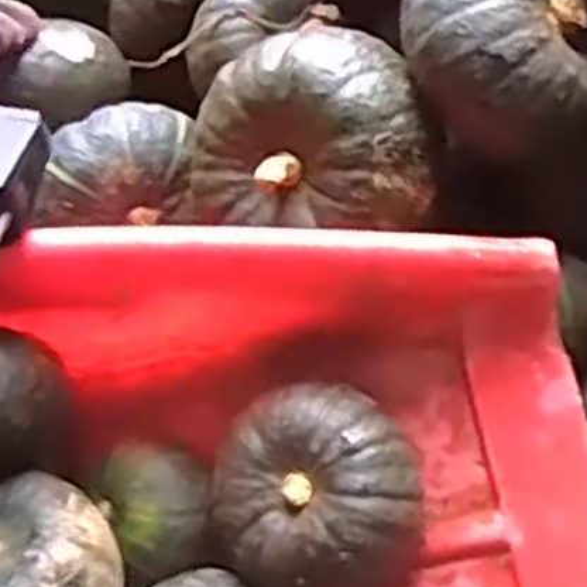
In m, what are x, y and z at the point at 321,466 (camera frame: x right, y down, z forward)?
(0.013, 0.077, 0.477)

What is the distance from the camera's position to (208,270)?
0.474 m

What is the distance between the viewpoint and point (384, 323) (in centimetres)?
51.0

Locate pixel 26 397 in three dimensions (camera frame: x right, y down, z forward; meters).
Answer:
(-0.118, 0.045, 0.478)

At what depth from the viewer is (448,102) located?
47.5cm

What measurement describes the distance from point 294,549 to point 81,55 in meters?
0.306

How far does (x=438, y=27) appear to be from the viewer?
1.539ft

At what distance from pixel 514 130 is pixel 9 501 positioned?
0.914ft

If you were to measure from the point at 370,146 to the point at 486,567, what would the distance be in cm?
20.5

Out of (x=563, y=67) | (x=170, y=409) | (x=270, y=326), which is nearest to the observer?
(x=563, y=67)

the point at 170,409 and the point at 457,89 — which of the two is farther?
the point at 170,409

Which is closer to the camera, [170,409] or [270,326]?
[270,326]

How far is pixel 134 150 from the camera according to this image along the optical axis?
0.569m

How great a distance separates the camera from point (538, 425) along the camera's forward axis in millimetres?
491

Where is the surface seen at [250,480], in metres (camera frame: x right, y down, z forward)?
(-0.019, 0.084, 0.486)

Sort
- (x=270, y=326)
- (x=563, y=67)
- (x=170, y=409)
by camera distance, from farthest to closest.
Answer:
(x=170, y=409), (x=270, y=326), (x=563, y=67)

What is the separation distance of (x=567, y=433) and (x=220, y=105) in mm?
229

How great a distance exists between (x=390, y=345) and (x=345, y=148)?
0.103 m

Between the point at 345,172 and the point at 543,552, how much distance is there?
0.198 meters

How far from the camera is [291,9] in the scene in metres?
0.585

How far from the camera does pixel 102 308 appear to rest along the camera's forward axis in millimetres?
499

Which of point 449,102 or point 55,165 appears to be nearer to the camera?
point 449,102

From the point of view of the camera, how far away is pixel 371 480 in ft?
1.540
